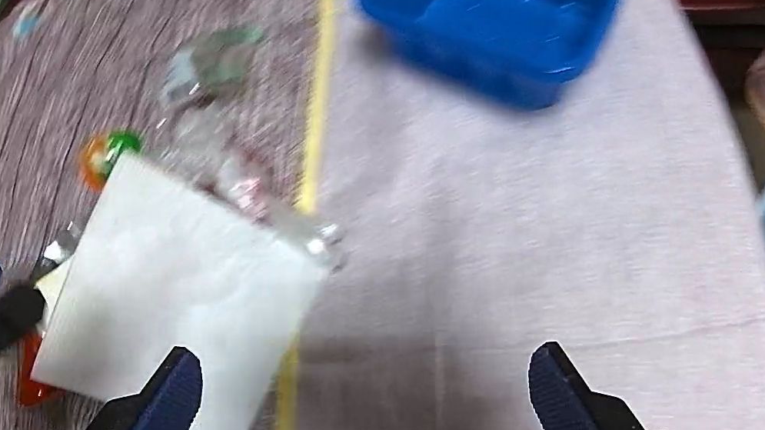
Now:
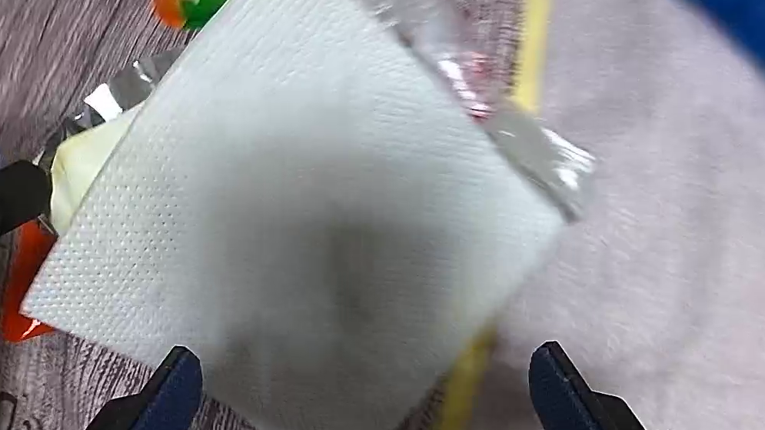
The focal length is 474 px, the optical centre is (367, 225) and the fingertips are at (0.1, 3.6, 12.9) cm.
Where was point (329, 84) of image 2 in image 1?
[164, 225]
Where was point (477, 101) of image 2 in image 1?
[254, 212]
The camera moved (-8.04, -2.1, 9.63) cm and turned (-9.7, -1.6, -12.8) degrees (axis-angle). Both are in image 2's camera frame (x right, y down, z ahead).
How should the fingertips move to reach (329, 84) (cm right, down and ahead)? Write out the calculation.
Same point in image 1: (164, 225)
Lens distortion: too large to triangulate
Depth ≈ 12.6 cm
Right of the camera ≈ -1.0 cm
Down from the camera ≈ -3.9 cm
Offset = (right, down, depth) − fingertips = (-1.0, -3.9, 12.6) − (0.1, 3.6, 12.9) = (-1.1, -7.5, -0.3) cm
Between the fingers? no
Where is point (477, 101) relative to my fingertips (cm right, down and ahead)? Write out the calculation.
Same point in image 1: (254, 212)
Lens distortion: small
Corrected for the turn = (254, 212) rotated by (9.7, 1.6, 12.8) degrees = (280, 108)
Disparity in x = 280 − 477 = -197 px
Pixels from centre = 280 − 367 = -87 px
Depth = (focal length × move right − pixels from centre × move ahead) / disparity = (474 × (-8.04) − (-87) × 9.63) / (-197) = (-3810.96 − (-837.81)) / (-197) = -2973.15 / (-197) = 15.1 cm
Right of the camera ≈ 3.6 cm
Down from the camera ≈ -4.1 cm
Offset = (right, down, depth) − fingertips = (3.6, -4.1, 15.1) − (0.1, 3.6, 12.9) = (3.5, -7.7, 2.2) cm
Between the fingers? no
